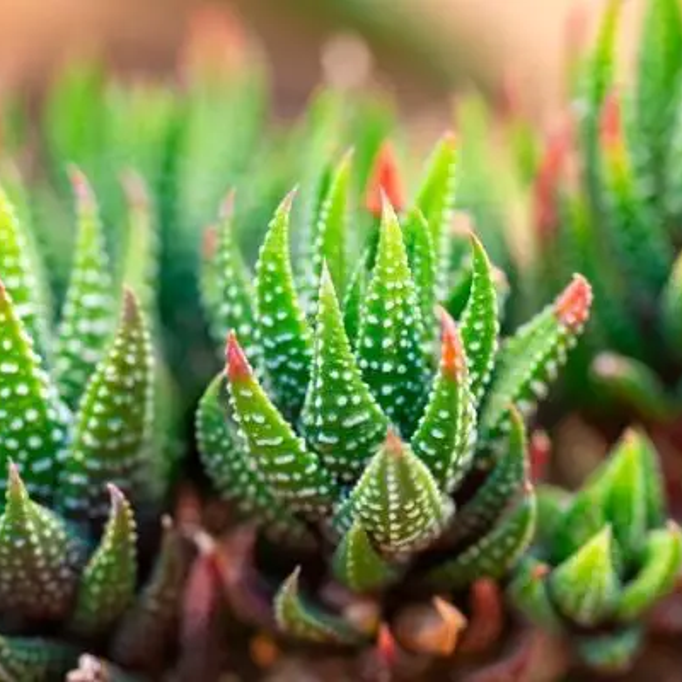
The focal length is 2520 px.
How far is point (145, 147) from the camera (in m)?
0.459
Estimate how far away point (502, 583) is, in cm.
40.6
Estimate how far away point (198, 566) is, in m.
0.397
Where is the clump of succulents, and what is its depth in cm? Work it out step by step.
Position in the image: (375, 418)
Opposite edges: (345, 157), (396, 664)
Size in pixels = sqrt((396 - 345)^2 + (664 - 157)^2) = 510 px
Actual size: about 7.7 cm
Depth = focal length * actual size / size in pixels = 2520 * 7.7 / 510 = 38.0 cm
